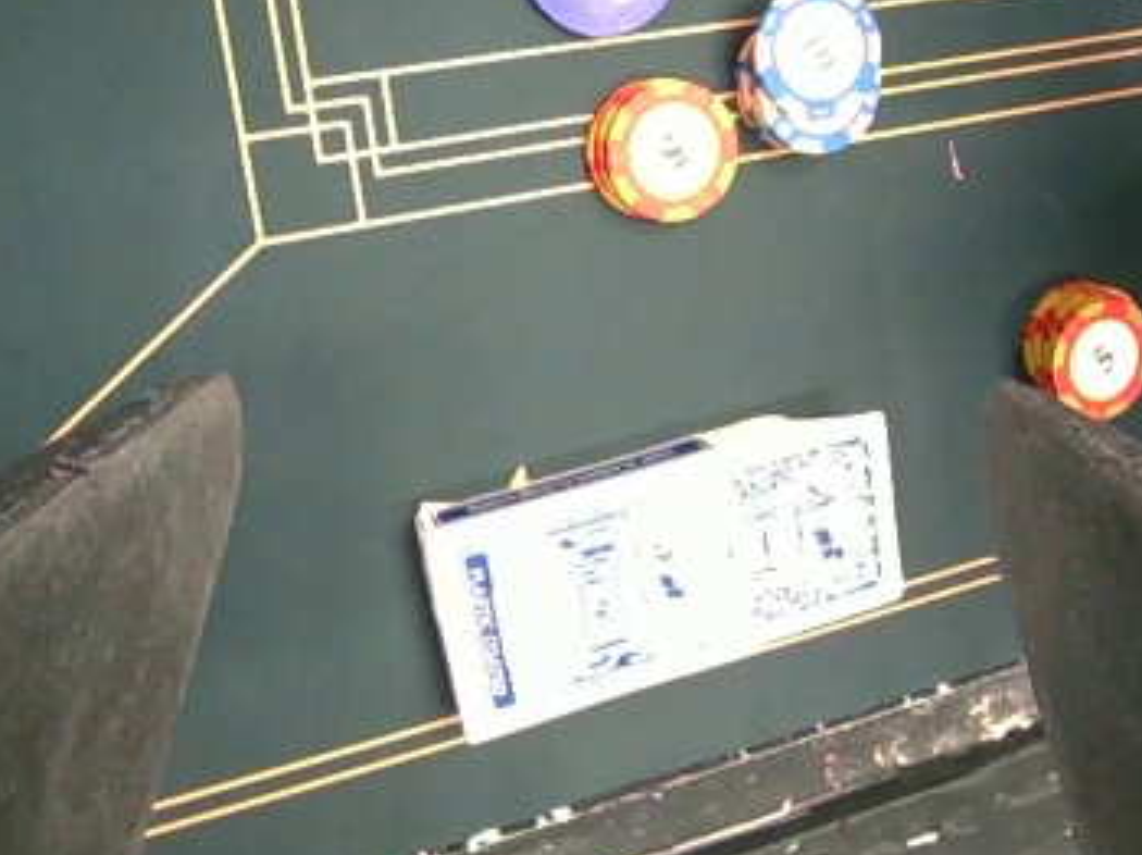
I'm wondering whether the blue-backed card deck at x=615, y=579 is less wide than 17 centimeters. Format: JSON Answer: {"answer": true}
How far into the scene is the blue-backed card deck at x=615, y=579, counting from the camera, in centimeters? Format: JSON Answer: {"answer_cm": 37}
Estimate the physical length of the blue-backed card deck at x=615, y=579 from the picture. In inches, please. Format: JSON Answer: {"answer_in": 6}
